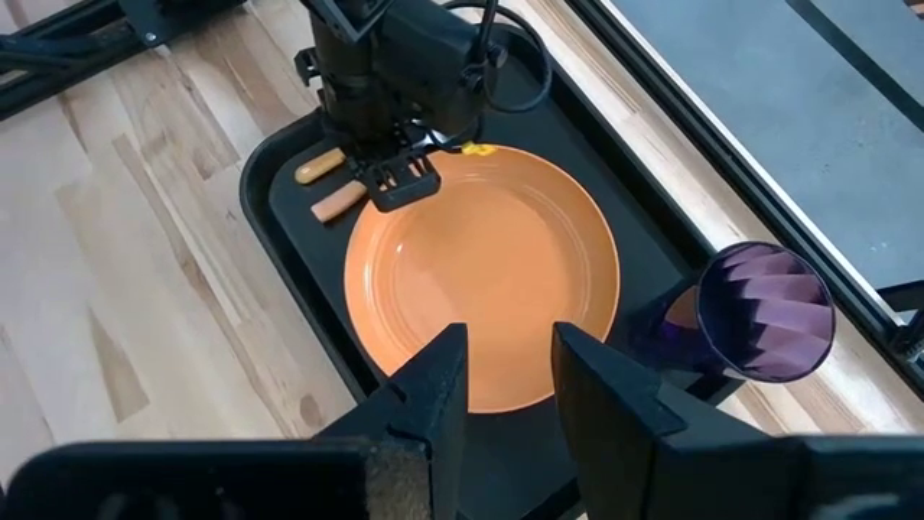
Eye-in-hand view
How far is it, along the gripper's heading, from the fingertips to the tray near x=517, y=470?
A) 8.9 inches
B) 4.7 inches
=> A
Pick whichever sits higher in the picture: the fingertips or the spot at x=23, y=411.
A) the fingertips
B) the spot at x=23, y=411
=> A
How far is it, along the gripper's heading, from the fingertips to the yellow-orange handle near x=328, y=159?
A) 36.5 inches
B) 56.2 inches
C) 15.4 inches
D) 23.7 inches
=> C
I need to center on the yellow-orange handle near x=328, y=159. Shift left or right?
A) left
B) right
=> A
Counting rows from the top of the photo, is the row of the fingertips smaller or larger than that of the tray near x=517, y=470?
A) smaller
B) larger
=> A
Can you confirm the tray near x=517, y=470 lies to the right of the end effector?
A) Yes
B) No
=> A
